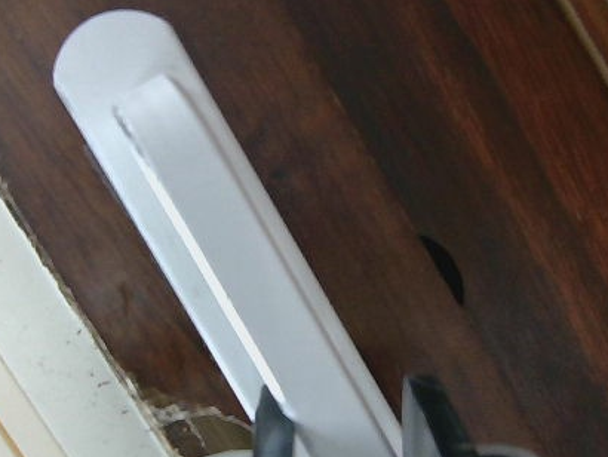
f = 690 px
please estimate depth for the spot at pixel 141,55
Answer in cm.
14.8
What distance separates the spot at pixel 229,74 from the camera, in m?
0.170
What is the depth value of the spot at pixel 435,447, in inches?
4.6
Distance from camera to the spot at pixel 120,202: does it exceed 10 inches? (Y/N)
N
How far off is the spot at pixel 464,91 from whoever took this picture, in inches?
9.2
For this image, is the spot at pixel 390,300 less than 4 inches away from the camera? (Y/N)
N
